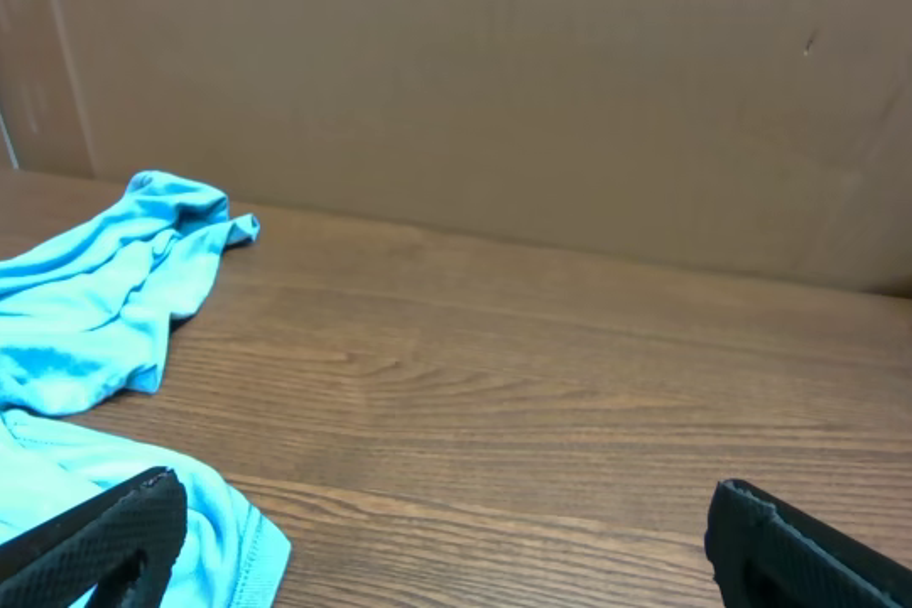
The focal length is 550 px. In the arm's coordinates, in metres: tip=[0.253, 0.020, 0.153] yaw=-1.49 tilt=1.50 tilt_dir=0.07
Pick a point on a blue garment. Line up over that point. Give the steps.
Blue garment: pixel (38, 331)
Going straight down, the gripper lands: below the picture
Gap right in the picture ≈ -0.246 m
Gap up in the picture ≈ 0.227 m
Picture right, in the arm's axes = (cos(yaw), sin(yaw)) = (cos(-1.49), sin(-1.49)) = (0.081, -0.997)
Picture up, in the arm's axes = (-sin(yaw), cos(yaw)) = (0.997, 0.081)
Move = gap right · picture right + gap up · picture up = -0.246 · (0.081, -0.997) + 0.227 · (0.997, 0.081) = (0.206, 0.264) m
New position = tip + move = (0.253, 0.020) + (0.206, 0.264) = (0.459, 0.284) m
Distance to move = √(0.206² + 0.264²) = 0.335 m
Lined up before moving (within 0.02 m)? 0.335 ≥ 0.02, so no
